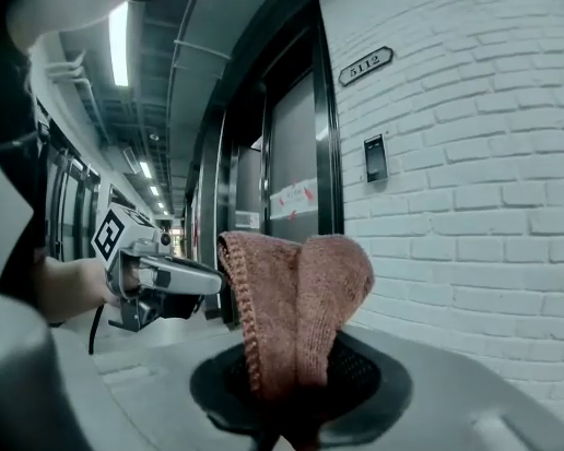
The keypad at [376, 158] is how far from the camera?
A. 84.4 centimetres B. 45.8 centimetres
B
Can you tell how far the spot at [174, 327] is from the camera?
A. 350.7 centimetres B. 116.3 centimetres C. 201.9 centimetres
C
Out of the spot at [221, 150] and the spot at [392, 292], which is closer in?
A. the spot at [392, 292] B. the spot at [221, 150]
A
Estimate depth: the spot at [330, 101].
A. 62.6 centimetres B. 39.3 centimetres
A
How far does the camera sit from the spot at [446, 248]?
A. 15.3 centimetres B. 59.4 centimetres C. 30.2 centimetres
C
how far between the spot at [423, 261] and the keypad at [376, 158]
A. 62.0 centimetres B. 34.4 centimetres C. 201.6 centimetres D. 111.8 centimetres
B
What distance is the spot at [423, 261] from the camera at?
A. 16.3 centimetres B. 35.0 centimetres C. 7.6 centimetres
B
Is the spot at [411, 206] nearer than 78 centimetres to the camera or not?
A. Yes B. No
A
